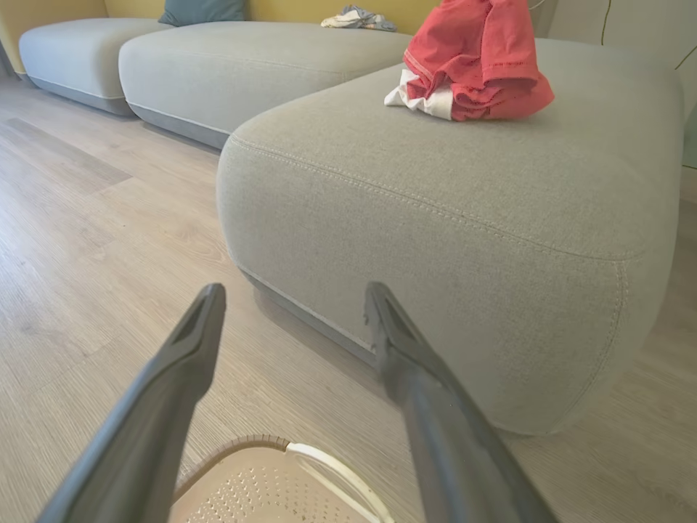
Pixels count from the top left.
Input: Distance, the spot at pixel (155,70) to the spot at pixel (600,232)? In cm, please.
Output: 141.5 centimeters
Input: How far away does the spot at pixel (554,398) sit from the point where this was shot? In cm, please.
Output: 37.2 centimeters
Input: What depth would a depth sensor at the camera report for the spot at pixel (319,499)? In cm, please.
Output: 36.7 centimeters
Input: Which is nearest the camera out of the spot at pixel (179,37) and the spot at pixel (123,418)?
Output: the spot at pixel (123,418)
